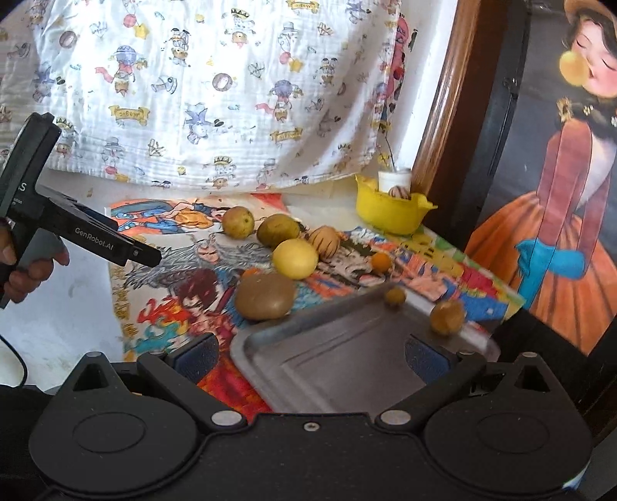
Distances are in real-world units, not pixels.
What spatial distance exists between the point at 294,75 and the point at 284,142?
0.463ft

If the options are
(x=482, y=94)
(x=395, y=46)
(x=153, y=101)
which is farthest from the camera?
(x=482, y=94)

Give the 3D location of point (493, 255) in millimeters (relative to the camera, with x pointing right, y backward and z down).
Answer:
(602, -813, -33)

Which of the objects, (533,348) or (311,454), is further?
(533,348)

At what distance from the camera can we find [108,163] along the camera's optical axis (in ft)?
1.248

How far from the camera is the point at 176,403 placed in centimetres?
6.1

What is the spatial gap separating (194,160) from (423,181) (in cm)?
60.4

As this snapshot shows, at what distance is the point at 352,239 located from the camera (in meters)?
0.590

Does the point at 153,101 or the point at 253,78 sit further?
the point at 253,78

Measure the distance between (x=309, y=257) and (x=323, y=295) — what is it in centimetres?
5.3

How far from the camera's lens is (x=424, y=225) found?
84.3cm

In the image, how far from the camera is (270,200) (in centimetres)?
63.2

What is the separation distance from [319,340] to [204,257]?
0.643ft

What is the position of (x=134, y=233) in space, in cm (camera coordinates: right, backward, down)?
(-25.8, -36.6, -4.7)

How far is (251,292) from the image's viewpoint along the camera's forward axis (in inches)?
11.07

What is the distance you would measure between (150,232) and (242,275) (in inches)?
6.53

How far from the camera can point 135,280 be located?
271 millimetres

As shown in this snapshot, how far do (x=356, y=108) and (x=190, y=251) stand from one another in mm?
505

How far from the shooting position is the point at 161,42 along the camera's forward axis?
0.314m

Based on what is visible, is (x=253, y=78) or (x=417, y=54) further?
(x=417, y=54)

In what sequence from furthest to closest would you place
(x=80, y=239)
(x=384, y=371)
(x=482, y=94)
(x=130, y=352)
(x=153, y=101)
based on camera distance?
(x=482, y=94) → (x=153, y=101) → (x=384, y=371) → (x=130, y=352) → (x=80, y=239)

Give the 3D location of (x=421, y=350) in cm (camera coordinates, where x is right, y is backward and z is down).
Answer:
(4.4, -10.6, 3.4)

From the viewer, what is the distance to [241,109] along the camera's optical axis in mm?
455
